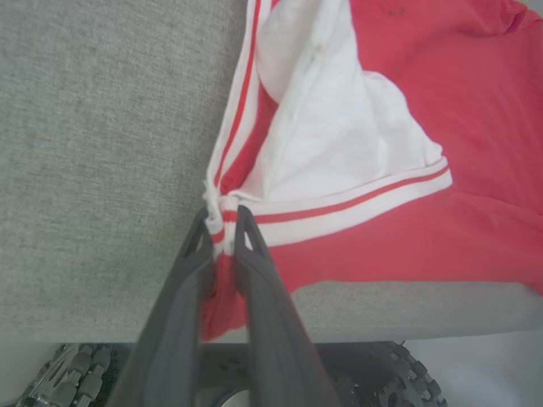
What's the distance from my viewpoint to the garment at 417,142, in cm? The depth is 16.0 cm.
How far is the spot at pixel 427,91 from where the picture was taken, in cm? It's about 19.2 cm away.
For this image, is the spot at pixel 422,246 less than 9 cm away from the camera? No
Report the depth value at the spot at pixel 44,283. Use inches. 4.0 in from the camera.
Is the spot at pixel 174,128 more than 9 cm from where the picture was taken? Yes
